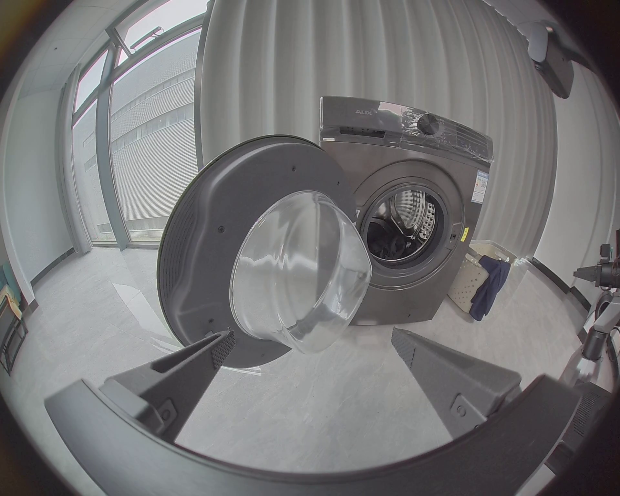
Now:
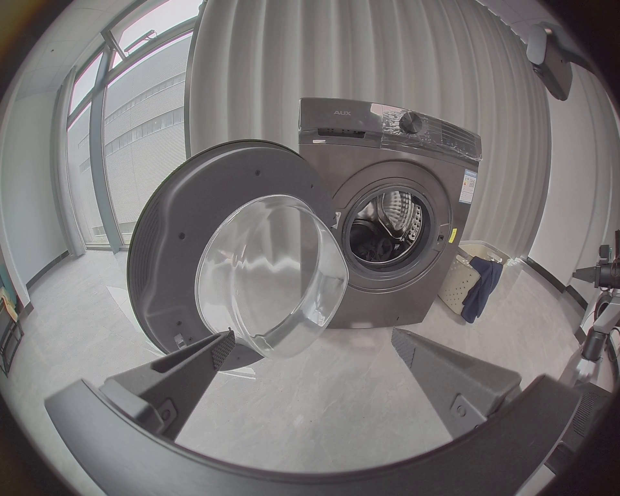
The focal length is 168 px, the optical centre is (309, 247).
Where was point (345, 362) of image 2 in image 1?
[358, 358]
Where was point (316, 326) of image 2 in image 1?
[339, 319]
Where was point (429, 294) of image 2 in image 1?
[440, 292]
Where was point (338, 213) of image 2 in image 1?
[358, 210]
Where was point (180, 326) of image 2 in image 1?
[212, 324]
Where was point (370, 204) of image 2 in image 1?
[383, 203]
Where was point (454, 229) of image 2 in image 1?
[466, 228]
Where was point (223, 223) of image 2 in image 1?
[261, 217]
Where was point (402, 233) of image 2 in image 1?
[413, 232]
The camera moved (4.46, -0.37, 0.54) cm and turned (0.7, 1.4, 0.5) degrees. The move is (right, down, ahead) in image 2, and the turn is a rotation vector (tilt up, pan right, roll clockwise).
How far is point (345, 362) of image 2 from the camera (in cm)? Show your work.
In image 1: (358, 358)
Lens distortion: too large to triangulate
Depth: about 57.1 cm
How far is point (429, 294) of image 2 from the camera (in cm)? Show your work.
In image 1: (440, 292)
Lens distortion: too large to triangulate
Depth: about 60.2 cm
